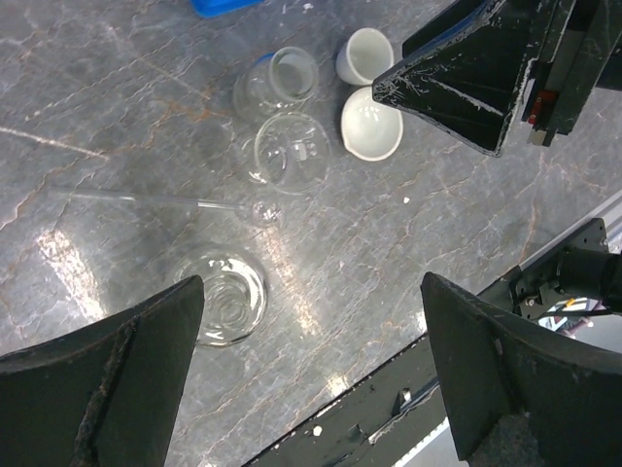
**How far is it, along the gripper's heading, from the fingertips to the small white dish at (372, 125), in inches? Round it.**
9 in.

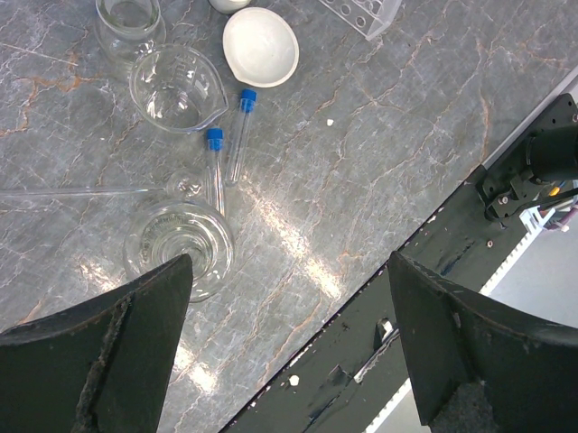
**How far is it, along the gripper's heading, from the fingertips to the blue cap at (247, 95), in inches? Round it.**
8 in.

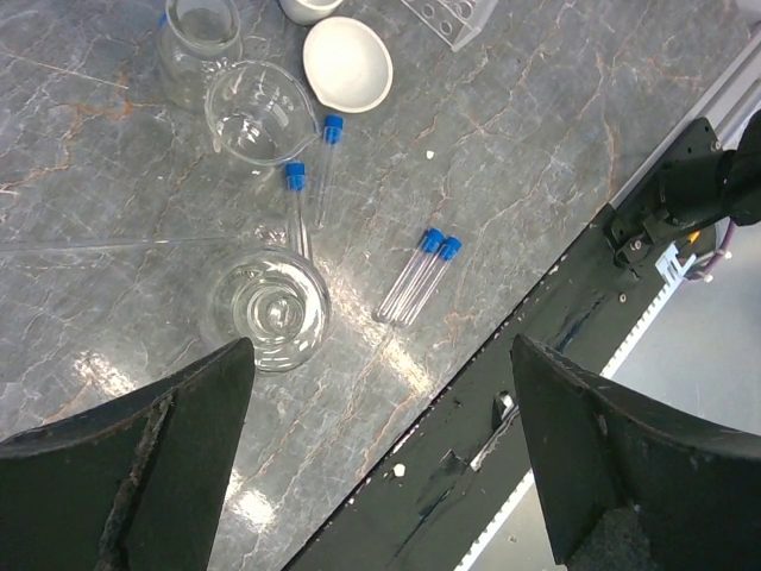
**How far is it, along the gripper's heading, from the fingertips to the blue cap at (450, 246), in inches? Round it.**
7 in.

